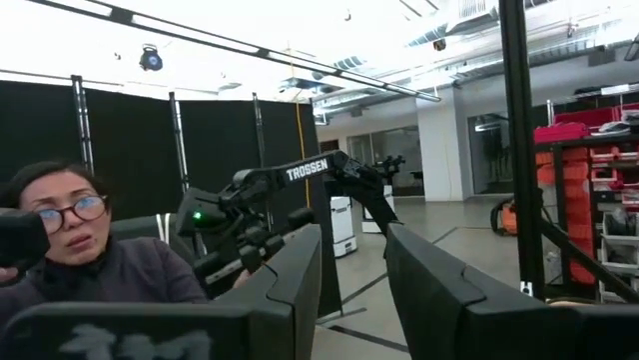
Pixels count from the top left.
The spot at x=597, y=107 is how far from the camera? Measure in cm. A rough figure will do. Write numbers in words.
three hundred twenty-nine centimetres
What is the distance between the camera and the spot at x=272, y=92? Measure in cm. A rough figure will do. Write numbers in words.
four hundred eighty centimetres
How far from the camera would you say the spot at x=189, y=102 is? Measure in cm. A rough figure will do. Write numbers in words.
one hundred eighty-three centimetres
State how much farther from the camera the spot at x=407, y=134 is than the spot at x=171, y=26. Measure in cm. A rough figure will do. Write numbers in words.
two hundred eighty-nine centimetres
